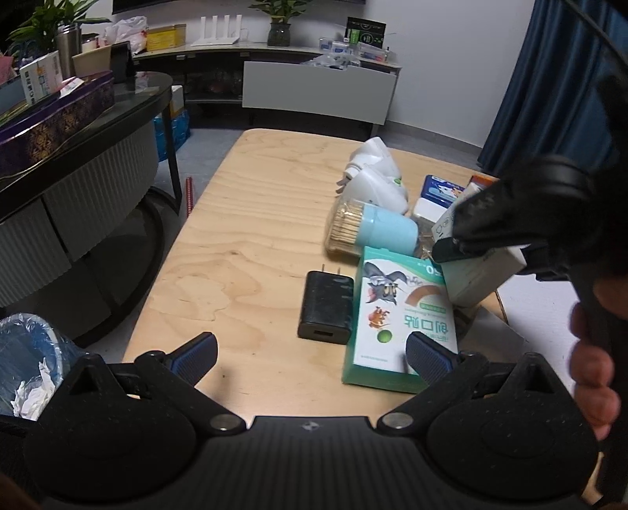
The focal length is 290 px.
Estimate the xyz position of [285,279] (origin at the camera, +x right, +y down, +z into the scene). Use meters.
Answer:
(-0.022, 0.008, 0.226)

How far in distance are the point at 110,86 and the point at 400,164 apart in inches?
18.46

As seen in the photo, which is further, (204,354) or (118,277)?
(118,277)

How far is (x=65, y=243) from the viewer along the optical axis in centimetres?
34.0

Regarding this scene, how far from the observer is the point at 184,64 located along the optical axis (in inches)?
38.28

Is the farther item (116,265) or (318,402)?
(116,265)

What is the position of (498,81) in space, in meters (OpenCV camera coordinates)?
(1.053, -1.065, 1.158)

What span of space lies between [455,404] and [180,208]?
911 millimetres

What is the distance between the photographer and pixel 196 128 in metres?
1.257

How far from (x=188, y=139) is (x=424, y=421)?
142.0 cm

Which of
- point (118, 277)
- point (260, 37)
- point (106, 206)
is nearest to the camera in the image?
point (106, 206)

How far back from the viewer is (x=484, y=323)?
7.46 inches

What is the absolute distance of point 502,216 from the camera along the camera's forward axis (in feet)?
0.371

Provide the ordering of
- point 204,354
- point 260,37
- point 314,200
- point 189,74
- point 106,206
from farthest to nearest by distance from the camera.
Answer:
point 260,37 → point 189,74 → point 106,206 → point 314,200 → point 204,354

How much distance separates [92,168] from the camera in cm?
33.8

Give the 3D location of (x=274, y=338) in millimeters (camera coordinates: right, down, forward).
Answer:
(-26, 47, 191)

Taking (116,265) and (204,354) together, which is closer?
(204,354)

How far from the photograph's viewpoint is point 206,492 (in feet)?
0.123

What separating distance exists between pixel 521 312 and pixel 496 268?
0.132 meters

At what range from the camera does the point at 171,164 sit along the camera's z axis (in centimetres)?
67.0

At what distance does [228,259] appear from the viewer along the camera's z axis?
0.231 metres

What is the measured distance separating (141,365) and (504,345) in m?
0.223

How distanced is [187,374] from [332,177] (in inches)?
11.52
